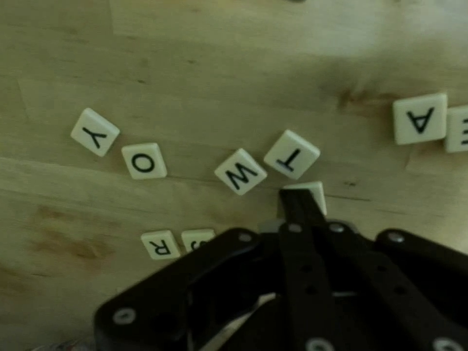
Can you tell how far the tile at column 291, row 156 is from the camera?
6.4 inches.
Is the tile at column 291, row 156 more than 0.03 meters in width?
No.
